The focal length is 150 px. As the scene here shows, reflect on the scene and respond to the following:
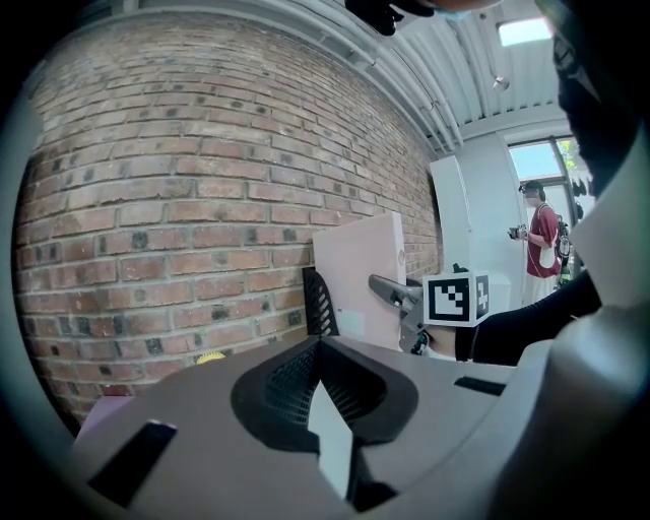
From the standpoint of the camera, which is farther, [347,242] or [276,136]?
[276,136]

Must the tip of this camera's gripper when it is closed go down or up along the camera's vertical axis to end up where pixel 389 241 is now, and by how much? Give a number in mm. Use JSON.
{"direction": "up", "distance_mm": 87}

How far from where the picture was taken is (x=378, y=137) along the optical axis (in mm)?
752

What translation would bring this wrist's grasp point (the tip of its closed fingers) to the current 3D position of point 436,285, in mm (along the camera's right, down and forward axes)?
(133, -20, 56)

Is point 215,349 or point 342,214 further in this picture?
point 342,214

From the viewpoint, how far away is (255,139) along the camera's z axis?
35.5 centimetres

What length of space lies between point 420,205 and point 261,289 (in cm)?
127.4

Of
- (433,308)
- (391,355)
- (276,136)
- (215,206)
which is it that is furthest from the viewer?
(276,136)

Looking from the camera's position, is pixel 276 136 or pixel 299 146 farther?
pixel 299 146

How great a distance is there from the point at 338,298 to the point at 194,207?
406 millimetres

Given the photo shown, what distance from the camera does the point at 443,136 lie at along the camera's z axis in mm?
1445

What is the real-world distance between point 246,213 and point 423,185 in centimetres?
146.9

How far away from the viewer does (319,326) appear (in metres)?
0.40

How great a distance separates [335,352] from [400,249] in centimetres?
23.5

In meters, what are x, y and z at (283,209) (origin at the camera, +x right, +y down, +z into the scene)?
(-0.110, -0.139, 0.409)

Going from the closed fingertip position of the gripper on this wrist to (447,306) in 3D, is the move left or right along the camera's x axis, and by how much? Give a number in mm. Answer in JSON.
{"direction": "right", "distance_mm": 142}

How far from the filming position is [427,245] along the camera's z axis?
3.630 ft

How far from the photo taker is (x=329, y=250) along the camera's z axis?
0.39m

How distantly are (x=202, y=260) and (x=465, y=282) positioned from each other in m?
0.46

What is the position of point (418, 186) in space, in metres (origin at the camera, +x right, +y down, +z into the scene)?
(0.796, -0.612, 1.091)

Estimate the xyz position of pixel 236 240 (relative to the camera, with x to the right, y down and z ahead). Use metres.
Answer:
(-0.208, -0.046, 0.336)

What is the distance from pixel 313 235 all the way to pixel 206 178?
312mm

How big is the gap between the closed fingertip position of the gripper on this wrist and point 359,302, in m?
0.23

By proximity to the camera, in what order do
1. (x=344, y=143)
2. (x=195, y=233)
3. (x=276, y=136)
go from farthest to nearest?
(x=344, y=143)
(x=276, y=136)
(x=195, y=233)

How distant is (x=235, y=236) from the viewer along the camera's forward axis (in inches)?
13.20

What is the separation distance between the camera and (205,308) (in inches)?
11.40

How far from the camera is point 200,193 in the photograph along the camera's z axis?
0.932ft
